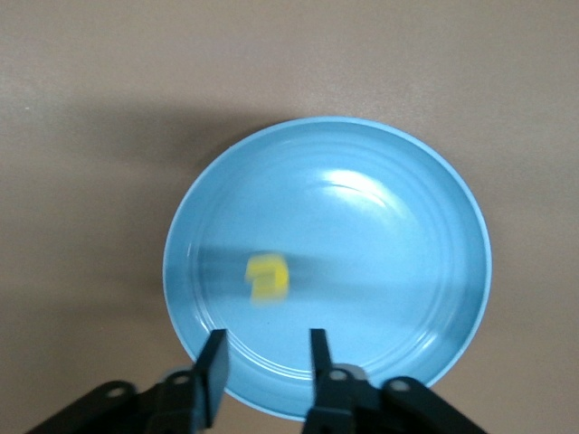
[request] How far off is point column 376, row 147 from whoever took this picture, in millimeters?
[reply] 203 mm.
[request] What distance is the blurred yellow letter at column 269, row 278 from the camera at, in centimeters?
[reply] 22.2 cm.
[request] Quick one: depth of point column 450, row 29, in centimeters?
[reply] 19.7 cm.
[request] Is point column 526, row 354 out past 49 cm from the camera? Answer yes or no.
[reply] No.
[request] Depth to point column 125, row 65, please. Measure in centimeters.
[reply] 20.4 cm.
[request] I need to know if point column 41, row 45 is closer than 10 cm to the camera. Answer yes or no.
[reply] No.
